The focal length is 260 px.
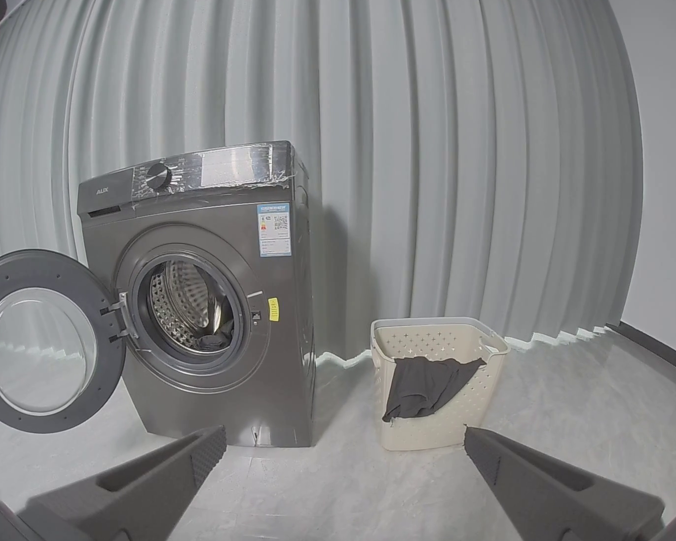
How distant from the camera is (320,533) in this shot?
1.374 ft

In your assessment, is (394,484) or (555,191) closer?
(394,484)

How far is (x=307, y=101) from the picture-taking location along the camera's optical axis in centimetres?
95.7

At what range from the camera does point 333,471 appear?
0.61 meters

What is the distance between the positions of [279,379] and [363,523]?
0.43 metres

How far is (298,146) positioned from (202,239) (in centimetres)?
62.1

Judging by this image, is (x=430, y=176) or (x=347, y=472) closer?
(x=347, y=472)

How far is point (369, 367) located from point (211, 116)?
1334 mm

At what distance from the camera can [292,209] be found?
53.0 centimetres

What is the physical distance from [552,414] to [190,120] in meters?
1.92

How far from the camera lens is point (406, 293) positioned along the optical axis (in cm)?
116.1

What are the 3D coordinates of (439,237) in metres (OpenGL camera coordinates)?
(0.450, 0.155, -1.101)

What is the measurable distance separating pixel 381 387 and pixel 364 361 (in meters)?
0.58

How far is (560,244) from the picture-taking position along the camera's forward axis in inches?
45.11

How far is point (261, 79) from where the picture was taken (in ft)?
3.04

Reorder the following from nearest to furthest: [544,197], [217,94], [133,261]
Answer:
[133,261] → [217,94] → [544,197]

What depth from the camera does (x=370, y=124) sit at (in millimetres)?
1040

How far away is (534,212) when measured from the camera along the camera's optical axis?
1105 millimetres

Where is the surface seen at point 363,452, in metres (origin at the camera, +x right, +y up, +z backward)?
(0.081, -0.564, -0.674)

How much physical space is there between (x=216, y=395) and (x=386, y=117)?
1203mm

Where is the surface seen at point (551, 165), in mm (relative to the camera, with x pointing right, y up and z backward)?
(1066, 561, -1028)

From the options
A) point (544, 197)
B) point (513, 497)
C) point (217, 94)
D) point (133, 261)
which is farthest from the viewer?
point (544, 197)

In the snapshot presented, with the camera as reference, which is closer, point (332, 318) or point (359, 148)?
point (359, 148)
